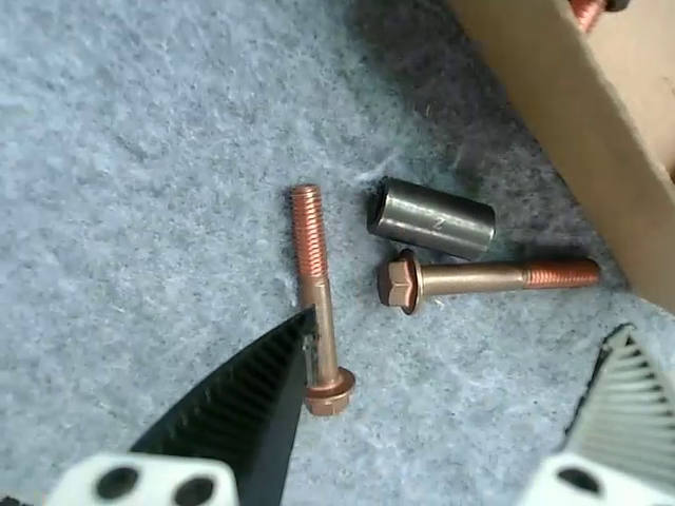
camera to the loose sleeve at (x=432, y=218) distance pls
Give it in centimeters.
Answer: About 13.7 centimeters.
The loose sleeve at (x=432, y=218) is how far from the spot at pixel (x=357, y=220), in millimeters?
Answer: Best guess: 25 millimeters.
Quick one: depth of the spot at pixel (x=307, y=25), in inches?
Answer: The spot at pixel (x=307, y=25) sits about 5.1 inches away.
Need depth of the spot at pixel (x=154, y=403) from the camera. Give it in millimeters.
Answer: The depth is 162 millimeters.
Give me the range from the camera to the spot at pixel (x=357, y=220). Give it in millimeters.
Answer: Looks like 150 millimeters.
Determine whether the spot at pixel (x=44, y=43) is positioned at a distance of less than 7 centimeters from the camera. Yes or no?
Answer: No.
